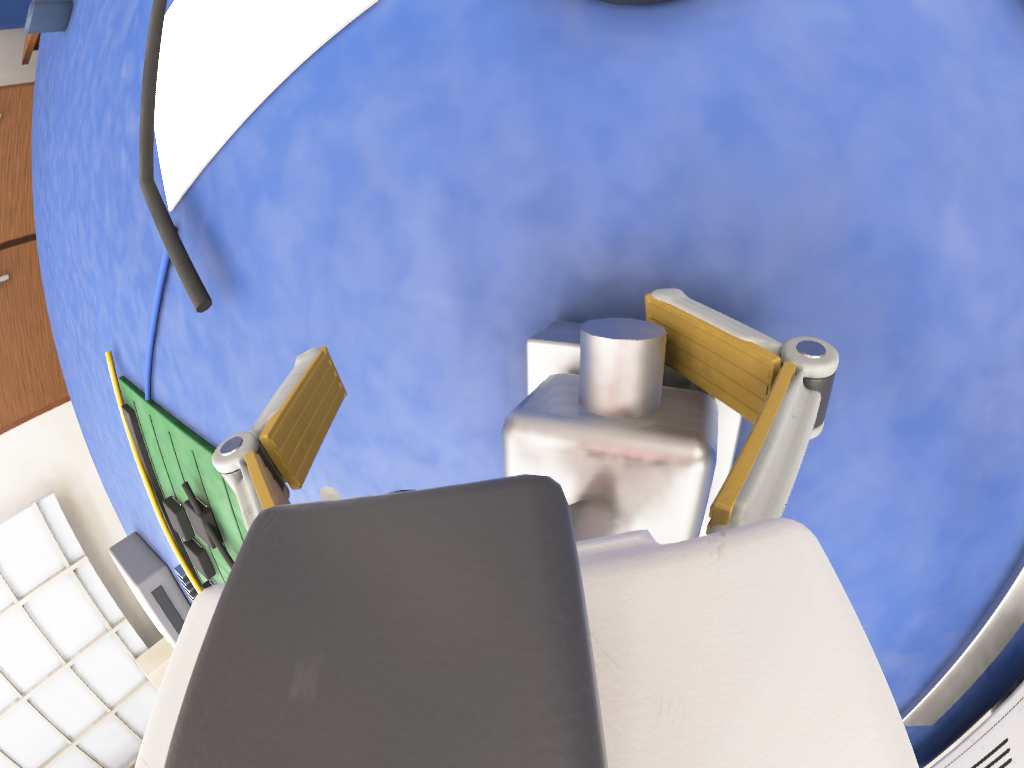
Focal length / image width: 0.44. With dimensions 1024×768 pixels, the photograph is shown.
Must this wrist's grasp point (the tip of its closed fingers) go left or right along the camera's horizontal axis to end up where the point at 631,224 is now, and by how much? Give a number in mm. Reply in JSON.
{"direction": "right", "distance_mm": 56}

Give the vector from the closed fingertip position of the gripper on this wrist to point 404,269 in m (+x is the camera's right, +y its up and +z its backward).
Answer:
(-0.055, 0.046, -0.068)

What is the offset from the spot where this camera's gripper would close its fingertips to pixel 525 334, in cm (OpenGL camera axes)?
(1.1, 0.7, -5.1)

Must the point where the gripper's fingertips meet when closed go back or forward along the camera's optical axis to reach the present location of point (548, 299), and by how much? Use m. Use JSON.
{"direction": "forward", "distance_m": 0.039}

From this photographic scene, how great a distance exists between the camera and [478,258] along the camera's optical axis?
0.718 feet

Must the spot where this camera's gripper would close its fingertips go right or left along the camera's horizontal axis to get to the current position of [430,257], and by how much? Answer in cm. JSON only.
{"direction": "left", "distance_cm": 3.8}

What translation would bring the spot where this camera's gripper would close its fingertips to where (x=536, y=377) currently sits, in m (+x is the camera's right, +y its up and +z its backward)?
(0.015, -0.015, -0.017)

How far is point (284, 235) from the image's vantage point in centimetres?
27.2

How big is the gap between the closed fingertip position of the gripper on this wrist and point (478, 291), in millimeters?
62

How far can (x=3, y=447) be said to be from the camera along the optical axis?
1379 mm

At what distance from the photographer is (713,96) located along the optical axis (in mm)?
146

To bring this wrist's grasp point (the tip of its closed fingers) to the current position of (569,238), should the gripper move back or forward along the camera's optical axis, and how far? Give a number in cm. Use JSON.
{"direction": "forward", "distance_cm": 2.4}

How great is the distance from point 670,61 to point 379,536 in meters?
0.20

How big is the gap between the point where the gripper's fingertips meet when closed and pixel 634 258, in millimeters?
70

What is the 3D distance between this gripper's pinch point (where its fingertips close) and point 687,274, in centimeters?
8.5

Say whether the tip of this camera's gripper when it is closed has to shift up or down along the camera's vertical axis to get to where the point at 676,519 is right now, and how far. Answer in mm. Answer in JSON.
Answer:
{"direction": "down", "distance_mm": 59}

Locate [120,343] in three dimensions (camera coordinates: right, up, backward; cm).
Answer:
(-60.2, 6.2, -51.1)

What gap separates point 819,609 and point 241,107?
386 mm

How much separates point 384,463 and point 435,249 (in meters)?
0.15

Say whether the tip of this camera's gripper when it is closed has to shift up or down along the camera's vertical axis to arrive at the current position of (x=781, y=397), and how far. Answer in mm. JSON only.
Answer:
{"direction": "down", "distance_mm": 21}
